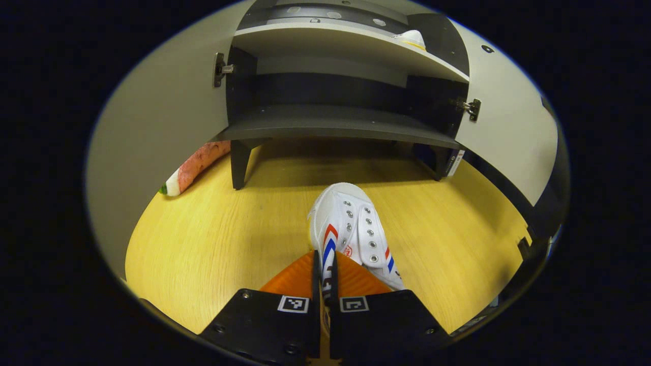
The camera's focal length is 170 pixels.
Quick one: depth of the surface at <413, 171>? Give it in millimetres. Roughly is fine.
397
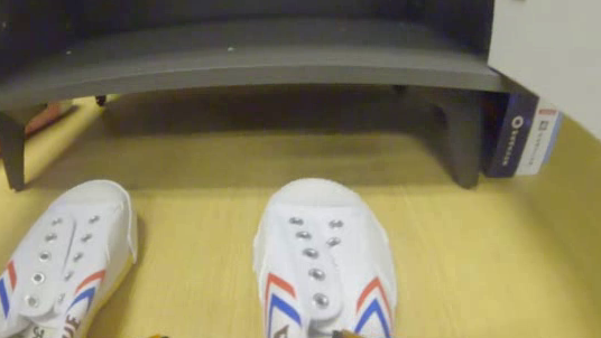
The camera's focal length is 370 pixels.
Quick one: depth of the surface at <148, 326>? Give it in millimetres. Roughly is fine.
196
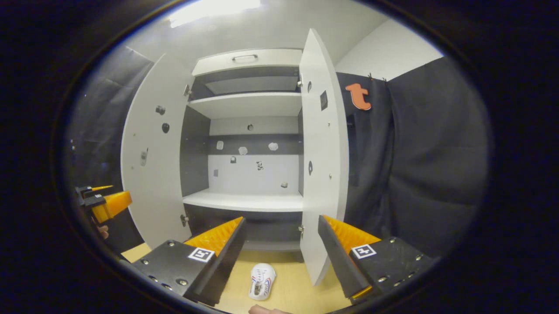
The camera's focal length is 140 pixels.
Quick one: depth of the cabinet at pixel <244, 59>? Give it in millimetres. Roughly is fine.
442
